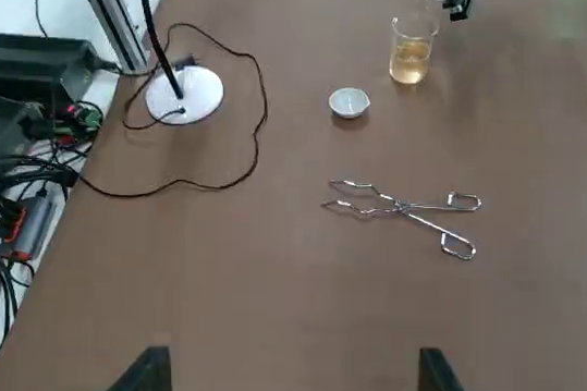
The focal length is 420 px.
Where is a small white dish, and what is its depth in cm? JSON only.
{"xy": [349, 102], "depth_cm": 71.9}
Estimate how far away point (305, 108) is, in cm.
74.4
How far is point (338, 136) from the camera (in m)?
0.707
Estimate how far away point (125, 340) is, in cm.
53.8
